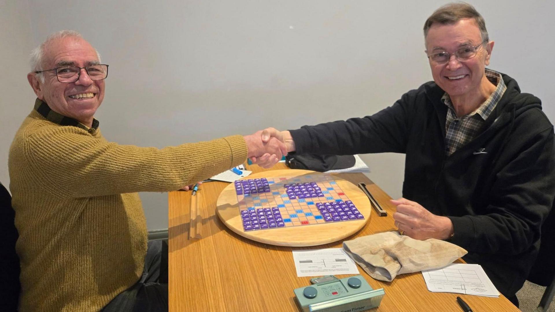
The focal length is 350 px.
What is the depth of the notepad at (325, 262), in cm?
101.0
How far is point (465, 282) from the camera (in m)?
0.937
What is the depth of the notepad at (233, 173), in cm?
162.0
